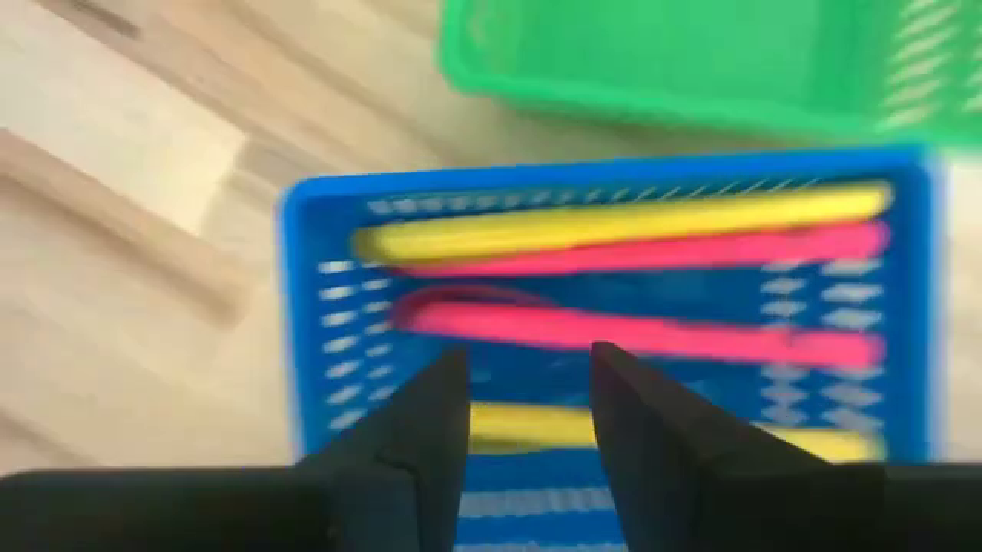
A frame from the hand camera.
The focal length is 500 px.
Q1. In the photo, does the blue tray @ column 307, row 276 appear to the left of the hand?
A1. Yes.

